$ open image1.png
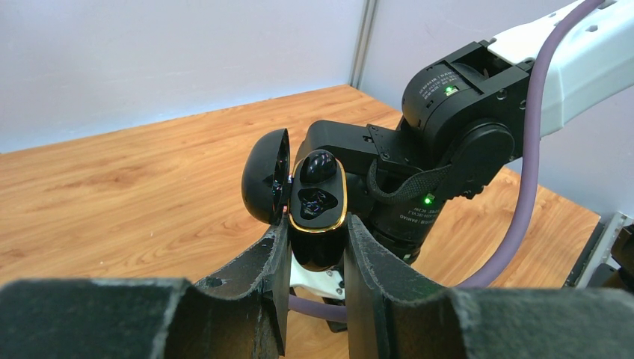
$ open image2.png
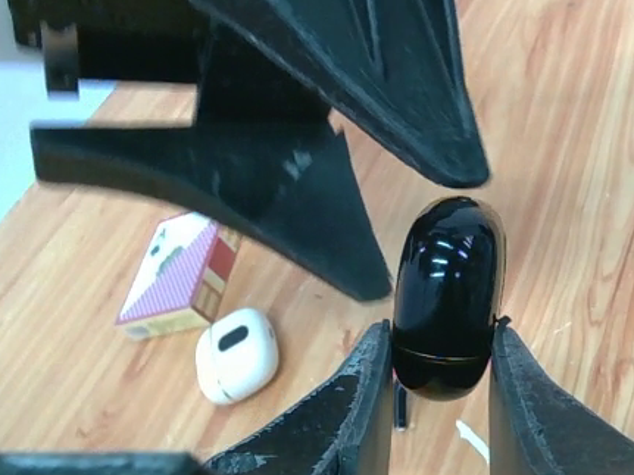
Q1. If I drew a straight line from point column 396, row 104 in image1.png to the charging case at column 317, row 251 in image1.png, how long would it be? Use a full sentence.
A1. The actual distance between point column 396, row 104 in image1.png and the charging case at column 317, row 251 in image1.png is close to 35.6 inches.

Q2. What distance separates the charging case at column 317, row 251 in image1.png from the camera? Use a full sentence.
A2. In camera coordinates, the charging case at column 317, row 251 in image1.png has a depth of 4.0 inches.

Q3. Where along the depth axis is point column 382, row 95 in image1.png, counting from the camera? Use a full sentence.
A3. The range from the camera to point column 382, row 95 in image1.png is 38.0 inches.

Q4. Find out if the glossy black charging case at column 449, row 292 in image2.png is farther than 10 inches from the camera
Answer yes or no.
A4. No

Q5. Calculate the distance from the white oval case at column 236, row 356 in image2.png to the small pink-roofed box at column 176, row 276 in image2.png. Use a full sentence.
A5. The distance of the white oval case at column 236, row 356 in image2.png from the small pink-roofed box at column 176, row 276 in image2.png is about 4.0 inches.

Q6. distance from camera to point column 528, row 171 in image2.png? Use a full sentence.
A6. In camera coordinates, point column 528, row 171 in image2.png has a depth of 13.6 inches.

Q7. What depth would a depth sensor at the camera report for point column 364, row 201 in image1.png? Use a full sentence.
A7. Measured from the camera, point column 364, row 201 in image1.png is 8.9 inches away.

